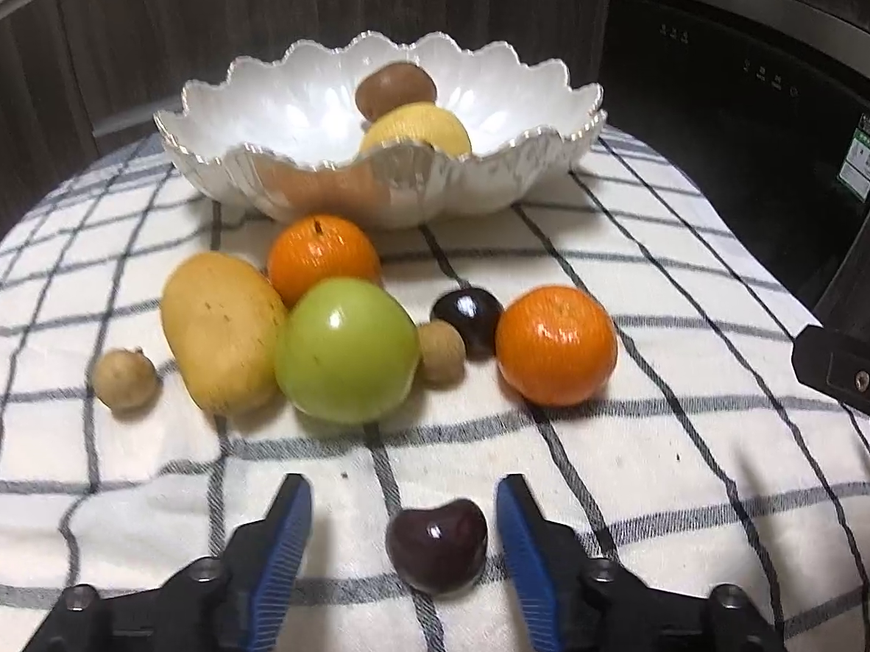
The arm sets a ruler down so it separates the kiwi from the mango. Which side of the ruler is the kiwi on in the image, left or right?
right
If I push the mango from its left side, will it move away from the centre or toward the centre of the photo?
toward the centre
